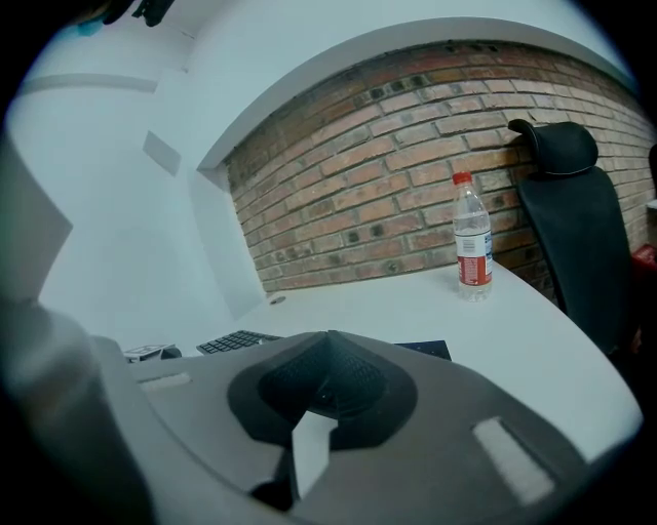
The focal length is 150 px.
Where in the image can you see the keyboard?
(235, 341)

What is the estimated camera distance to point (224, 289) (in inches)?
24.56

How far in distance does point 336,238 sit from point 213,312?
611 mm

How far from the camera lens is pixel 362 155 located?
0.43 metres

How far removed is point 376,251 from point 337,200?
0.710 ft

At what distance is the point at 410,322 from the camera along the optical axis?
0.27 m

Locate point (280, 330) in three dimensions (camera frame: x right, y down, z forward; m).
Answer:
(-0.130, 0.191, 0.384)

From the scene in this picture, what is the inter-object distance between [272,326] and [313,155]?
58.3cm

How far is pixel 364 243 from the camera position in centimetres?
50.8

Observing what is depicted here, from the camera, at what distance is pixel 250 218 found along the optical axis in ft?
2.26

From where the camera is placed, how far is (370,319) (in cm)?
32.3

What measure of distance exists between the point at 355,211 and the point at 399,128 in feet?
0.98

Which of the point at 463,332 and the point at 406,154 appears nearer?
the point at 463,332

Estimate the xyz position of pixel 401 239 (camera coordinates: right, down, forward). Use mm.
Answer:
(226, -63, 456)

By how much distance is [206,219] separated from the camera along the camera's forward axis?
23.59 inches

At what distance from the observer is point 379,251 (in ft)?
1.63

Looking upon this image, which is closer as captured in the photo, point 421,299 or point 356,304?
point 421,299

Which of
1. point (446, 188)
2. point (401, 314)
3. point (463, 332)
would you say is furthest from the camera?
point (446, 188)
